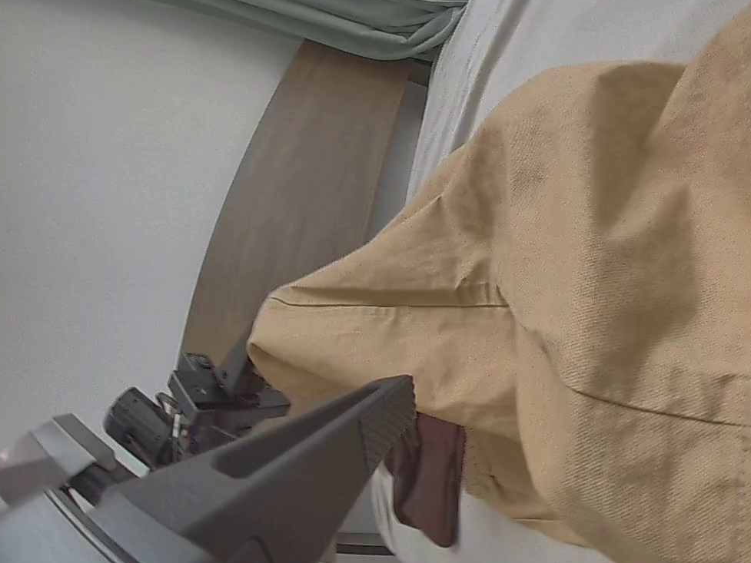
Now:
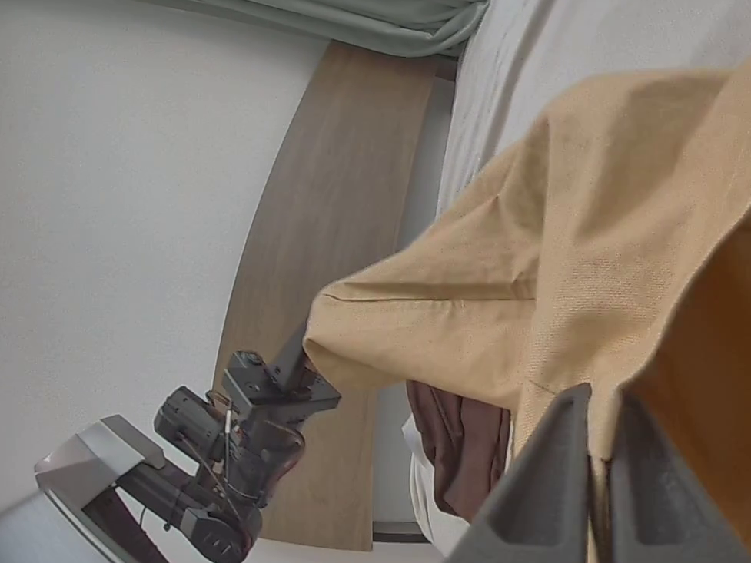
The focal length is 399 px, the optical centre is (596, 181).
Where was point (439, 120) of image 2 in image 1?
[409, 125]
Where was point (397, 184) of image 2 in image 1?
[364, 189]
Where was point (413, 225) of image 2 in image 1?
[379, 231]
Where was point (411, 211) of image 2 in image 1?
[377, 217]
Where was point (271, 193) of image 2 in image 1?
[237, 193]
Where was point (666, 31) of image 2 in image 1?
[630, 35]
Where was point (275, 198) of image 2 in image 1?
[241, 198]
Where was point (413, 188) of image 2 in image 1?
[382, 193]
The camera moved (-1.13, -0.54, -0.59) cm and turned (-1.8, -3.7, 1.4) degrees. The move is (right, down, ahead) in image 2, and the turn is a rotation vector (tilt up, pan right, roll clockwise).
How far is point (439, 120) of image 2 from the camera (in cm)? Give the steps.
In image 1: (409, 125)
Lens distortion: too large to triangulate
Depth ≈ 131.4 cm
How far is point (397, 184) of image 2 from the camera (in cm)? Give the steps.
In image 1: (364, 189)
Lens distortion: too large to triangulate
Depth ≈ 107.2 cm
